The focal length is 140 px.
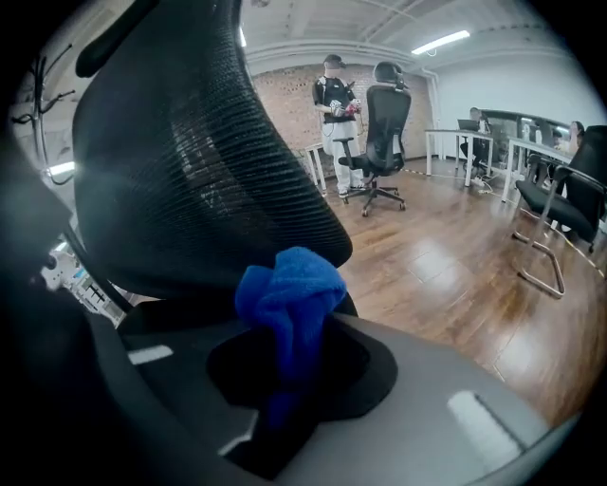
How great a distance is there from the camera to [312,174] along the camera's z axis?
2.308 meters

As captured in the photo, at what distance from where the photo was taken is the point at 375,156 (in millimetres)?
1005

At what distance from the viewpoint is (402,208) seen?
4.071 feet

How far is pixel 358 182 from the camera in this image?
68.03 inches

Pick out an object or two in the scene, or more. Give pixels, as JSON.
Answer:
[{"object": "bunched cloth", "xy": [289, 289]}]

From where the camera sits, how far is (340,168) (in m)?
1.655

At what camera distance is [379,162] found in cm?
101.6

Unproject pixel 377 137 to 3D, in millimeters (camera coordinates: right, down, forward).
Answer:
(574, -840, 936)

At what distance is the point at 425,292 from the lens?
22.38 inches

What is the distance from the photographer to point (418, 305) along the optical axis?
0.536 m
